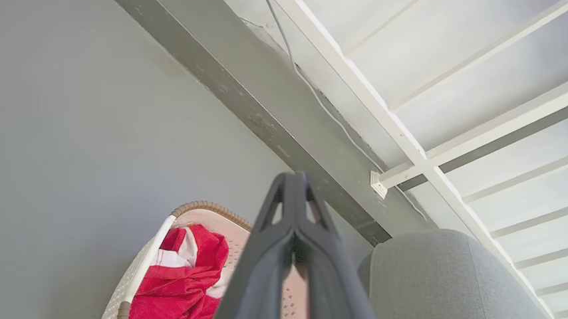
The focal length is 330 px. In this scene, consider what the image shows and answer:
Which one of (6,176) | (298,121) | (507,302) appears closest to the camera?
(6,176)

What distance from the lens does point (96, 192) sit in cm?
48.2

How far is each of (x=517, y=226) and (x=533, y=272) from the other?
245 millimetres

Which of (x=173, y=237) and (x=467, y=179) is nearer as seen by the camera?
(x=173, y=237)

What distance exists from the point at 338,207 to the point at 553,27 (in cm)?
68.5

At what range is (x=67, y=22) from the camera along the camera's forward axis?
582 millimetres

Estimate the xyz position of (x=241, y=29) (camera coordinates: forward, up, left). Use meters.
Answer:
(0.891, 0.357, 0.116)

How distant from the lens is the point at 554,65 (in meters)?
0.803

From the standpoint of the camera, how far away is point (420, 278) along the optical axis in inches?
24.30

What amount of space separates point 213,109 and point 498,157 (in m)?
0.950

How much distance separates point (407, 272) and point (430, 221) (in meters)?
0.691

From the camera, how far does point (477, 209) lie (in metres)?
1.041

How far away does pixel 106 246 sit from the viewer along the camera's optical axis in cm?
45.4

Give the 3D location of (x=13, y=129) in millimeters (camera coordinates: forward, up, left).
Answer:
(439, 42, 379)

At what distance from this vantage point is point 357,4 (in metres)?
0.798

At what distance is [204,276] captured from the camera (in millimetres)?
454

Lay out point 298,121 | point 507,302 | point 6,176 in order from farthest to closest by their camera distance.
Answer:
point 298,121
point 507,302
point 6,176

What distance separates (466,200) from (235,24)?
0.865 metres

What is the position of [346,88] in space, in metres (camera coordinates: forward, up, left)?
(1.089, 0.240, -0.208)

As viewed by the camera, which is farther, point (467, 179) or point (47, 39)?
point (467, 179)

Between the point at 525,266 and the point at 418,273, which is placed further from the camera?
the point at 525,266

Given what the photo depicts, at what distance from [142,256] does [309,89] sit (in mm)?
786

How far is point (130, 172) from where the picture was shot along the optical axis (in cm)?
53.7
